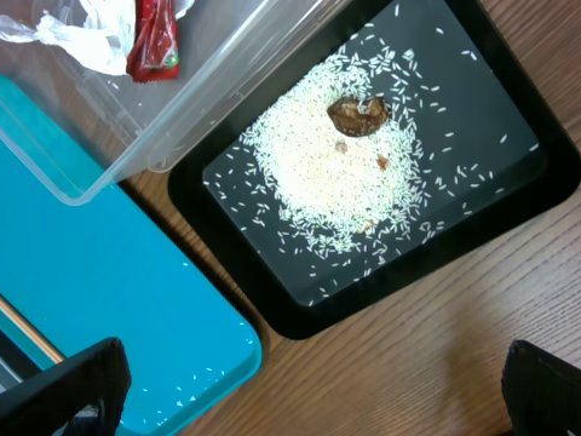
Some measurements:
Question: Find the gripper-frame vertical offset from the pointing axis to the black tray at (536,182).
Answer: down by 2.6 cm

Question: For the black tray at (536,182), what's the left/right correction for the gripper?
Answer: right by 16.3 cm

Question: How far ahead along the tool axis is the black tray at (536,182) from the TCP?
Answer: about 20.2 cm

